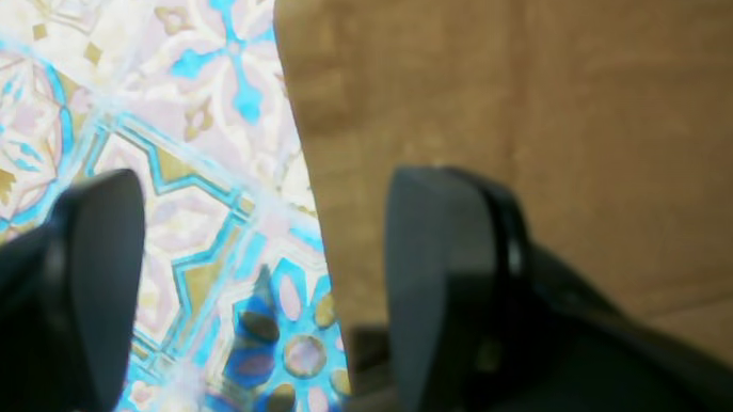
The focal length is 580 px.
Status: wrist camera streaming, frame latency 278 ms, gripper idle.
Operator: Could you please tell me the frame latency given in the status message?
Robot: 278 ms
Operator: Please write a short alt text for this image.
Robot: Dark gripper fingers over a brown sheet and a patterned surface.
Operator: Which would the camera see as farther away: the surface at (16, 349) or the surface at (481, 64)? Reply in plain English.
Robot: Comparing the surface at (16, 349) with the surface at (481, 64), the object at greater depth is the surface at (481, 64).
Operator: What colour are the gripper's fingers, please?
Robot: Black or very dark grey
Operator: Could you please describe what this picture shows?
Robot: A close-up view shows two blurry dark gripper fingers above a plain brown, creased sheet of material lying beside a surface with a colourful tile-like pattern.
